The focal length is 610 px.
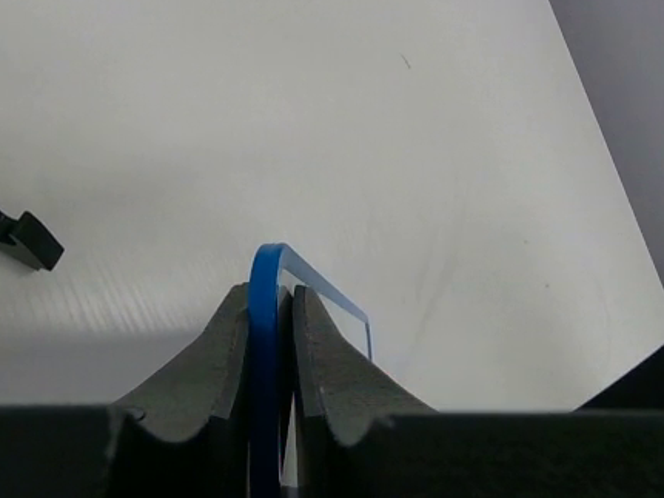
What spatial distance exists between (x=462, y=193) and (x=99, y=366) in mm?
346

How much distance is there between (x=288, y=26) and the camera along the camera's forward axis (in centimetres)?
43.9

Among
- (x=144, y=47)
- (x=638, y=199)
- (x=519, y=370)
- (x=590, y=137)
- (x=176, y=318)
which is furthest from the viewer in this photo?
(x=638, y=199)

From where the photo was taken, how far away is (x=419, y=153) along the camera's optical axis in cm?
50.6

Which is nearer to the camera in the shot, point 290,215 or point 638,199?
point 290,215

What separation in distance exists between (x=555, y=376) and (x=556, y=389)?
0.42 inches

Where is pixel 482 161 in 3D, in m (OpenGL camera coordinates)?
(0.137, 0.081, -0.565)

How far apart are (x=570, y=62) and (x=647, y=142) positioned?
0.137 meters

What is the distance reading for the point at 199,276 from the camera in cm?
34.0

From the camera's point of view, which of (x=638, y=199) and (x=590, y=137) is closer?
(x=590, y=137)

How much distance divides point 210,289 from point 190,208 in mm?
48

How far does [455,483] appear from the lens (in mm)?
32

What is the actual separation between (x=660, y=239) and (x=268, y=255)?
76.8cm

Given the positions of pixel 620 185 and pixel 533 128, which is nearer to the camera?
pixel 533 128

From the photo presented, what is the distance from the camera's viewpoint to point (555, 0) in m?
0.768

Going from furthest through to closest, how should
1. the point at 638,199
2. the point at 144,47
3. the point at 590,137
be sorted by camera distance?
the point at 638,199 > the point at 590,137 > the point at 144,47

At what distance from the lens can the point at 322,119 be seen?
0.440 metres

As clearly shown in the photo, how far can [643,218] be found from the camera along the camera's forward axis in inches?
30.88

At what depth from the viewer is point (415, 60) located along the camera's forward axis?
533 millimetres

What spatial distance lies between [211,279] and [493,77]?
1.315ft

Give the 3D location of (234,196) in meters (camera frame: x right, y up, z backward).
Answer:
(-0.060, 0.032, -0.369)

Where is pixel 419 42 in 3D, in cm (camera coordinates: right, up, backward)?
(7.8, 18.5, -54.4)

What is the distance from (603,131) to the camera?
0.773 metres
